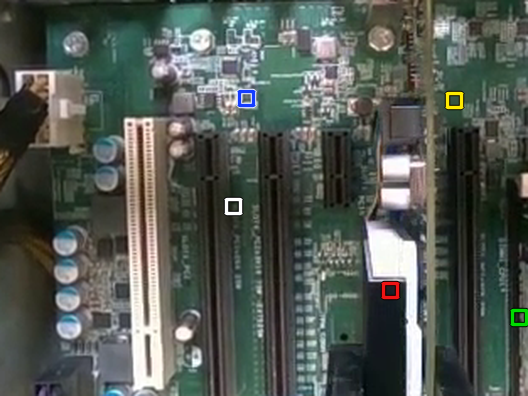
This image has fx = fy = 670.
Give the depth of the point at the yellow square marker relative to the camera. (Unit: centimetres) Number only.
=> 20.8
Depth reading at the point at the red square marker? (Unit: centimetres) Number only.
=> 14.2
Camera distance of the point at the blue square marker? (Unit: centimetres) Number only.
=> 21.7
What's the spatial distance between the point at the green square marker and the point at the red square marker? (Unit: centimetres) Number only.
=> 9.3
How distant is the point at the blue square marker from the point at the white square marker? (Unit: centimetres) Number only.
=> 3.5
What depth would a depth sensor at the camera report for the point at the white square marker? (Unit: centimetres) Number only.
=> 22.1
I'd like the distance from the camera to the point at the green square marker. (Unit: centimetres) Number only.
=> 21.3
